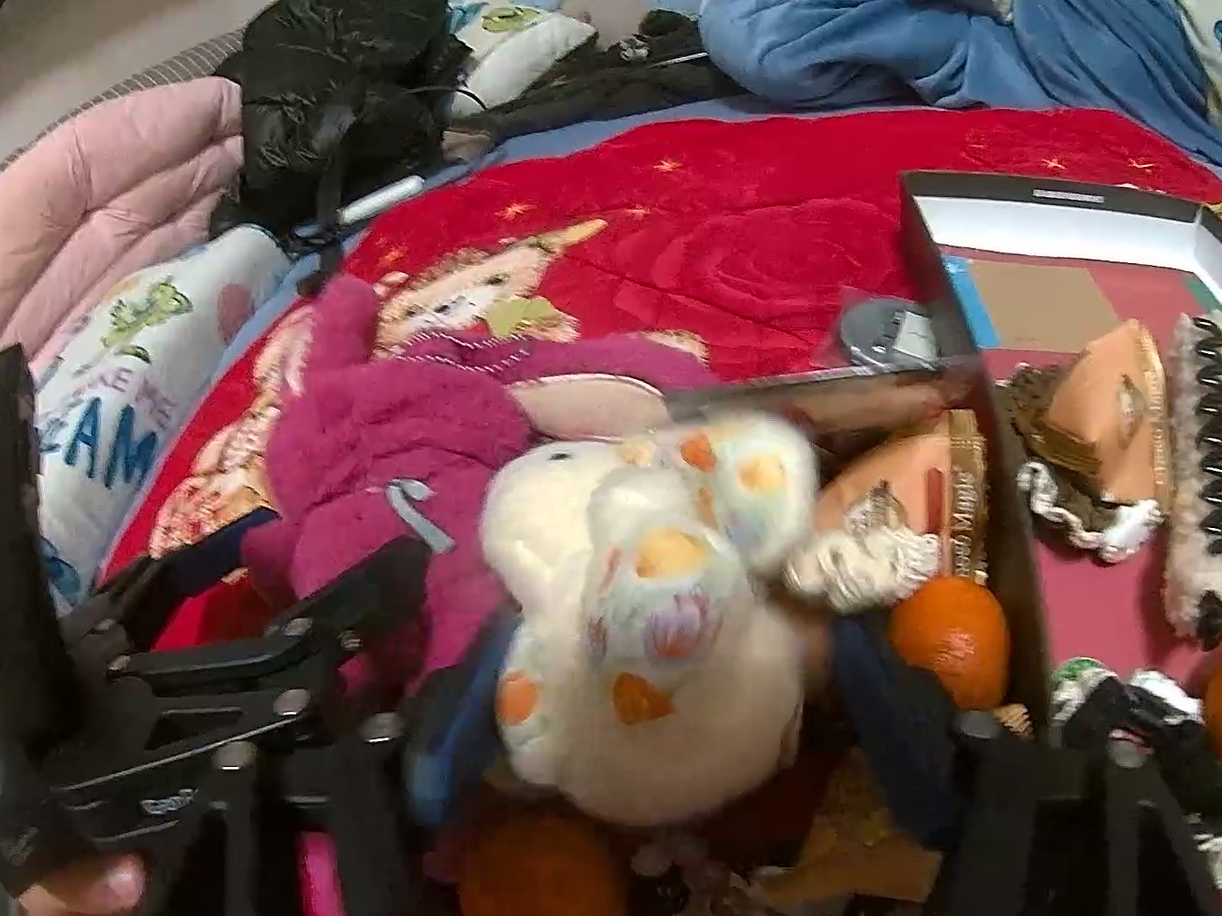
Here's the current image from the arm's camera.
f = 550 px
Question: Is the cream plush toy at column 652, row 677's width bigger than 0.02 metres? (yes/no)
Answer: yes

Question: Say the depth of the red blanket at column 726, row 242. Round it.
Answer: 30 centimetres

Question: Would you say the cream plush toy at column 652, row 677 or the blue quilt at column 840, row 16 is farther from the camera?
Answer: the blue quilt

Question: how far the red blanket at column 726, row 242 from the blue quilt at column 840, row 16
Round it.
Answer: 45 centimetres

